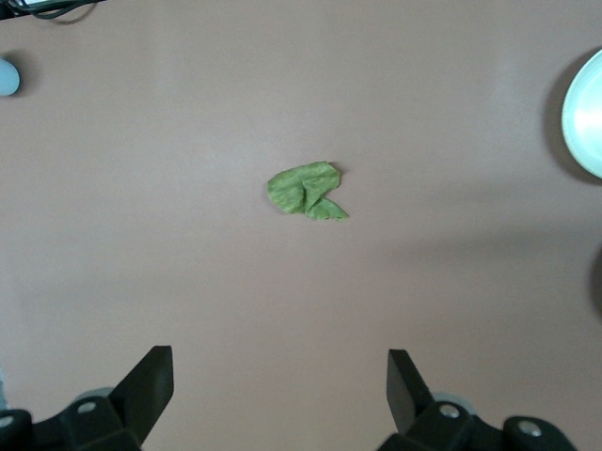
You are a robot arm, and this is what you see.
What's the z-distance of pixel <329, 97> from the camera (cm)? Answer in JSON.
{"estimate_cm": 56.6}
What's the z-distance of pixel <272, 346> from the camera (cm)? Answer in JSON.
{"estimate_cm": 63.6}
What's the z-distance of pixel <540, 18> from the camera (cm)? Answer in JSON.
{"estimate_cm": 51.2}
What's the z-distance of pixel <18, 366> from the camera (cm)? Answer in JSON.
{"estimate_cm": 71.5}
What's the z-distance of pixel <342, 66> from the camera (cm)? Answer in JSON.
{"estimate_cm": 55.7}
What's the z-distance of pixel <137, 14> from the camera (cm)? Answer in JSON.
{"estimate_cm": 58.9}
